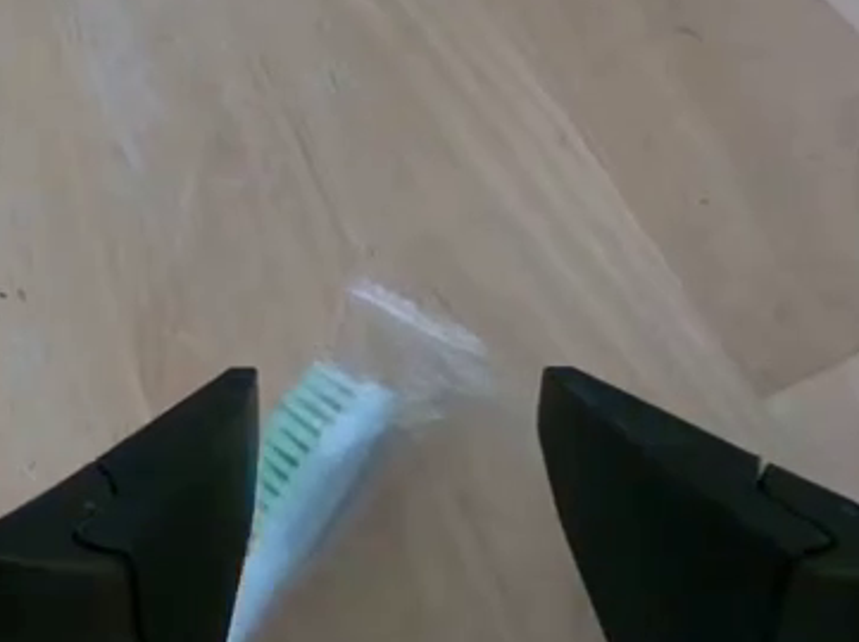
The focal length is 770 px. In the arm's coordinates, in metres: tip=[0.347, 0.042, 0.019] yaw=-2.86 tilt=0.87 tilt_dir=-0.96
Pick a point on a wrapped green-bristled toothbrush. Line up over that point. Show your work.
Wrapped green-bristled toothbrush: at (322, 426)
Going straight down, the gripper lands at: (433, 429)
Offset right in the image: about -0.016 m
Offset up in the image: about -0.001 m
Image right, in the arm's axes = (cos(yaw), sin(yaw)) = (cos(-2.86), sin(-2.86)) = (-0.961, -0.278)
Image up, in the arm's axes = (-sin(yaw), cos(yaw)) = (0.278, -0.961)
Move = offset right * image right + offset up * image up = -0.016 * (-0.961, -0.278) + (-0.001) * (0.278, -0.961) = (0.015, 0.005) m
New position = tip + move = (0.347, 0.042) + (0.015, 0.005) = (0.362, 0.047) m
Length of the move = sqrt(0.015^2 + 0.005^2) = 0.016 m
Lined up already (within 0.02 m)? 0.016 < 0.02, so yes
